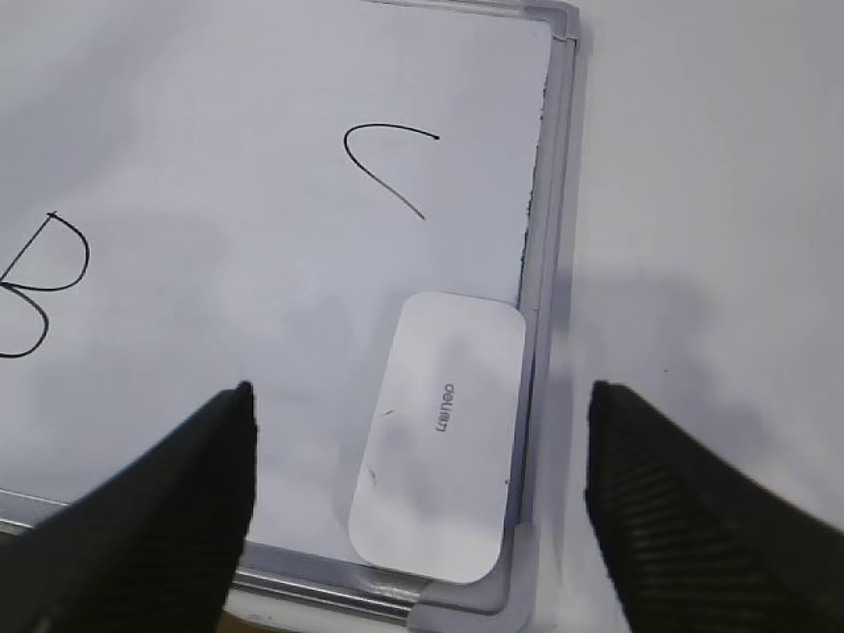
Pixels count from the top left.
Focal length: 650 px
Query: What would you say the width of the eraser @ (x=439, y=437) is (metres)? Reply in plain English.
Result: Looks like 0.063 meters.
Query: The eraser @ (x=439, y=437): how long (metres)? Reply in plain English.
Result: My estimate is 0.130 meters.
